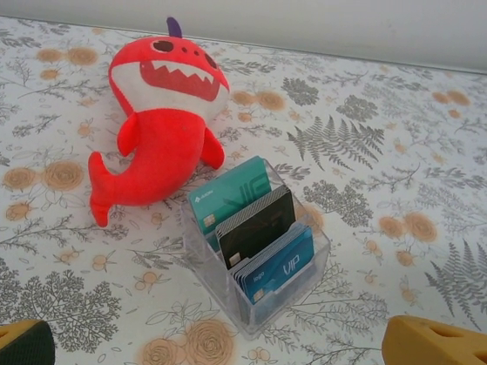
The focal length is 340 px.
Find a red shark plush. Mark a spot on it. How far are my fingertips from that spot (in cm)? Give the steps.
Where the fingertips would meet: pixel (216, 335), depth ≈ 9.3 cm
Red shark plush: pixel (170, 87), depth ≈ 33.1 cm
Forward = object depth - fingertip depth = 33.1 - 9.3 = 23.8 cm
Right of the fingertips ≈ -4.0 cm
Down from the fingertips ≈ -15.1 cm
Straight-line distance = √(forward² + right² + down²) = √(23.8² + (-4.0)² + (-15.1)²) = 28.5 cm
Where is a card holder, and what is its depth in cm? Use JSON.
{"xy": [251, 316], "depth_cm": 27.3}
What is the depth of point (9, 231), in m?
0.309
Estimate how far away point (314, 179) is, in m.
0.415
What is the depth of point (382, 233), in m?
0.389
